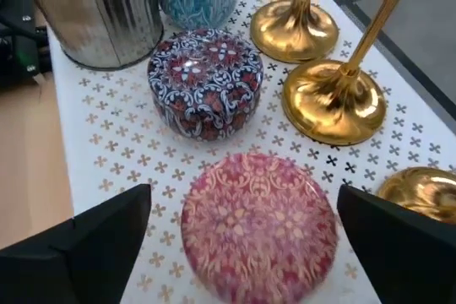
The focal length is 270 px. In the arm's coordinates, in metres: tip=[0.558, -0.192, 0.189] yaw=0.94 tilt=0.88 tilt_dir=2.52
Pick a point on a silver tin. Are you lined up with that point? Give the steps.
Silver tin: pixel (109, 30)
Going straight down, the gripper lands at: (247, 198)
Offset right in the picture: about -0.081 m
Offset up in the picture: about 0.111 m
Picture right, in the arm's axes = (cos(yaw), sin(yaw)) = (cos(0.94), sin(0.94)) = (0.590, 0.808)
Picture up, in the arm's axes = (-sin(yaw), cos(yaw)) = (-0.808, 0.590)
Move = offset right * picture right + offset up * picture up = -0.081 * (0.590, 0.808) + 0.111 * (-0.808, 0.590) = (-0.137, 0.000) m
New position = tip + move = (0.558, -0.192) + (-0.137, 0.000) = (0.421, -0.192) m
Distance to move = sqrt((-0.137)^2 + 0.000^2) = 0.137 m
Lined up (within 0.02 m)? 0.137 >= 0.02, so no
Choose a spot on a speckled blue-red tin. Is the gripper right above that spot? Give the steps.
Speckled blue-red tin: pixel (205, 80)
Going straight down, the gripper lands at: (247, 198)
Offset right in the picture: about -0.018 m
Offset up in the picture: about 0.061 m
Picture right, in the arm's axes = (cos(yaw), sin(yaw)) = (cos(0.94), sin(0.94)) = (0.590, 0.808)
Picture up, in the arm's axes = (-sin(yaw), cos(yaw)) = (-0.808, 0.590)
Move = offset right * picture right + offset up * picture up = -0.018 * (0.590, 0.808) + 0.061 * (-0.808, 0.590) = (-0.060, 0.021) m
New position = tip + move = (0.558, -0.192) + (-0.060, 0.021) = (0.498, -0.171) m
Distance to move = sqrt((-0.060)^2 + 0.021^2) = 0.064 m
Lined up (within 0.02 m)? 0.064 >= 0.02, so no
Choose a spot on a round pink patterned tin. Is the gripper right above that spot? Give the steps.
Round pink patterned tin: pixel (261, 224)
Going straight down, the gripper lands at: (247, 198)
Offset right in the picture: about 0.004 m
Offset up in the picture: about -0.013 m
Picture right, in the arm's axes = (cos(yaw), sin(yaw)) = (cos(0.94), sin(0.94)) = (0.590, 0.808)
Picture up, in the arm's axes = (-sin(yaw), cos(yaw)) = (-0.808, 0.590)
Move = offset right * picture right + offset up * picture up = 0.004 * (0.590, 0.808) + (-0.013) * (-0.808, 0.590) = (0.013, -0.004) m
New position = tip + move = (0.558, -0.192) + (0.013, -0.004) = (0.571, -0.196) m
Distance to move = sqrt(0.013^2 + (-0.004)^2) = 0.014 m
Lined up (within 0.02 m)? 0.014 < 0.02, so yes
